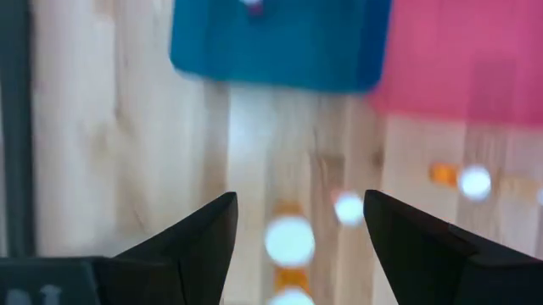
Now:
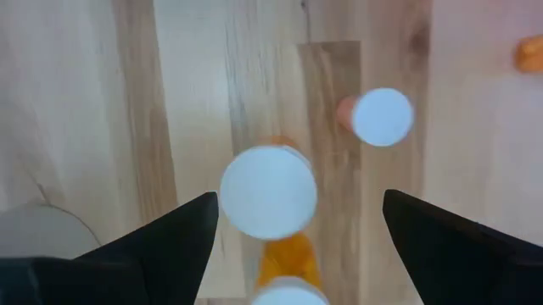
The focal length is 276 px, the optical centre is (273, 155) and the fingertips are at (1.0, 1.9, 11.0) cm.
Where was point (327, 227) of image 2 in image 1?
[316, 264]
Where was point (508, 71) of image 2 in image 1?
[426, 180]
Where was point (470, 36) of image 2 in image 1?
[406, 158]
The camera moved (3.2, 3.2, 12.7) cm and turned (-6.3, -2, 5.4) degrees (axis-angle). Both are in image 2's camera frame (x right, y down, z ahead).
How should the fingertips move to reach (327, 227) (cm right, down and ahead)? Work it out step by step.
In image 1: (316, 264)
Lens distortion: small
Without the rotation = (316, 264) rotated by (6.3, 2, -5.4) degrees = (333, 226)
Shift in x = 333 - 327 = 6 px, too small to triangulate
Depth ≈ 19.7 cm
Right of the camera = (x - centre x) * depth / focal length = (327 - 273) * 19.7 / 276 = 3.9 cm
Down from the camera = (y - centre y) * depth / focal length = (227 - 155) * 19.7 / 276 = 5.1 cm
Offset = (right, down, depth) - fingertips = (3.9, 5.1, 19.7) - (1.0, 1.9, 11.0) = (2.9, 3.2, 8.7) cm
Is that point where the fingertips would close? no
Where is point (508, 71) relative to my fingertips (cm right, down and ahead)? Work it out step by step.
In image 1: (426, 180)
Lens distortion: small
Without the rotation = (426, 180) rotated by (6.3, 2, -5.4) degrees = (439, 135)
Shift in x = 439 - 508 = -69 px
Pixels from centre = 439 - 273 = 166 px
Depth = (focal length * move right - pixels from centre * move ahead) / shift = (276 * 3.2 - 166 * 12.7) / (-69) = (883.2 - 2108.2) / (-69) = -1225 / (-69) = 17.8 cm
Right of the camera ≈ 15.4 cm
Down from the camera ≈ -5.5 cm
Offset = (right, down, depth) - fingertips = (15.4, -5.5, 17.8) - (1.0, 1.9, 11.0) = (14.4, -7.4, 6.8) cm
Is that point where the fingertips would close? no
